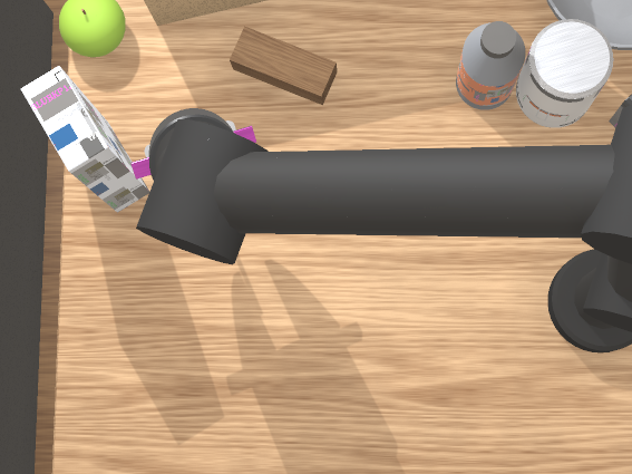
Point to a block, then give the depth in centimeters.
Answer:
(283,65), 114.0 centimeters

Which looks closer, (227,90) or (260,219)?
(260,219)

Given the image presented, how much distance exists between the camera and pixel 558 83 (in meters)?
1.044

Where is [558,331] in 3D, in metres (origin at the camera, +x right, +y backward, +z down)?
(0.229, -1.111, 0.089)

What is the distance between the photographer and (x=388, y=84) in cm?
116.5

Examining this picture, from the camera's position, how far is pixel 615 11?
1.162 m

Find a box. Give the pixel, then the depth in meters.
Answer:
[84, 139], 0.974 meters

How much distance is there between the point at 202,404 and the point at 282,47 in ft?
1.160

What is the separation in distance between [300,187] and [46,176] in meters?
1.308

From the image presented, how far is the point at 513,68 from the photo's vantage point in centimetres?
105.8

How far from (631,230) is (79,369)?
647 millimetres

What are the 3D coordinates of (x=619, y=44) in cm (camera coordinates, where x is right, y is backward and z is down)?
(29.1, -113.3, -18.5)

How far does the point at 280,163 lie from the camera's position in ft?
2.494

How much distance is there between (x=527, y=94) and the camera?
1.099m

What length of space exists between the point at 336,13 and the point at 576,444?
48.0 centimetres

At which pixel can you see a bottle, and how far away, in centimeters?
(489, 65), 104.9 centimeters

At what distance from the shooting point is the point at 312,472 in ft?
3.635

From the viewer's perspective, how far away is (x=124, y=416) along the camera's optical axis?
112.5 centimetres
